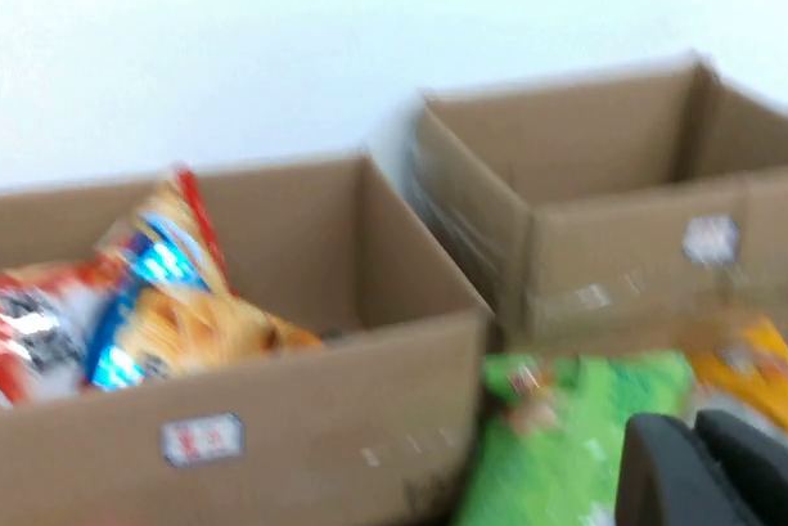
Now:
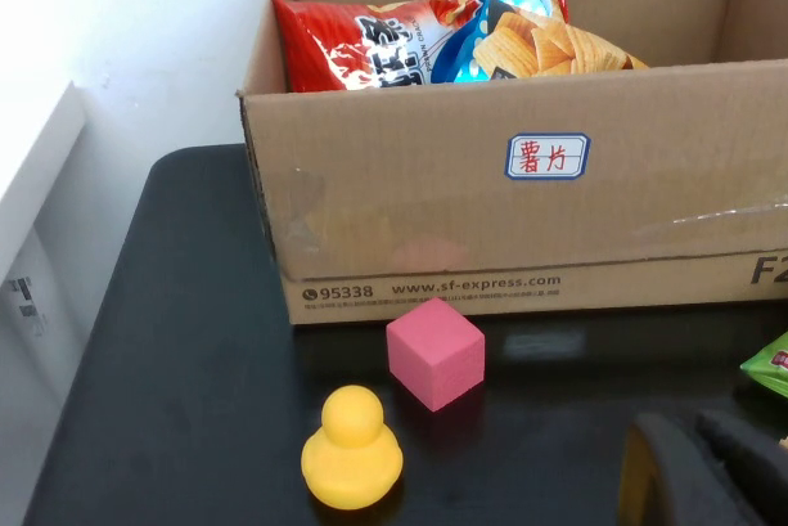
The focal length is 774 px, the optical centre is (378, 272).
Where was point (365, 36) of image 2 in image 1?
[6, 313]
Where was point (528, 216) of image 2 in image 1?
[195, 492]
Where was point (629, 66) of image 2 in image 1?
[272, 333]
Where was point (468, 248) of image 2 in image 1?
out of view
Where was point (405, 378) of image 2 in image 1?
out of view
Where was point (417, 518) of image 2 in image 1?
out of view
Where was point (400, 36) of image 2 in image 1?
[46, 310]
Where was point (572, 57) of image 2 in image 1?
[217, 332]
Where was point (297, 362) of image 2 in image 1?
out of view
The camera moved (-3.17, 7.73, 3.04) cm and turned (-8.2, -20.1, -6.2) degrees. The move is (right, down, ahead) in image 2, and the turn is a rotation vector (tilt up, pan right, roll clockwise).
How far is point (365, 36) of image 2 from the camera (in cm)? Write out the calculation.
Same point in image 1: (6, 313)
Lens distortion: small
Without the rotation = (6, 313) rotated by (8.2, 20.1, 6.2) degrees = (305, 180)
Shift in y = 180 - 36 = 144 px
Pixels from centre = 180 - 272 = -92 px
Depth = (focal length · move down - pixels from centre · move ahead) / shift = (774 · 7.73 - (-92) · 3.04) / 144 = (5983.02 - (-279.68)) / 144 = 6262.7 / 144 = 43.5 cm
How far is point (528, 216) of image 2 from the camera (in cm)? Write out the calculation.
Same point in image 1: (195, 492)
Lens distortion: small
Without the rotation = (195, 492) rotated by (8.2, 20.1, 6.2) degrees = (456, 366)
Shift in y = 366 - 216 = 150 px
Pixels from centre = 366 - 272 = 94 px
Depth = (focal length · move down - pixels from centre · move ahead) / shift = (774 · 7.73 - 94 · 3.04) / 150 = (5983.02 - 285.76) / 150 = 5697.26 / 150 = 38.0 cm
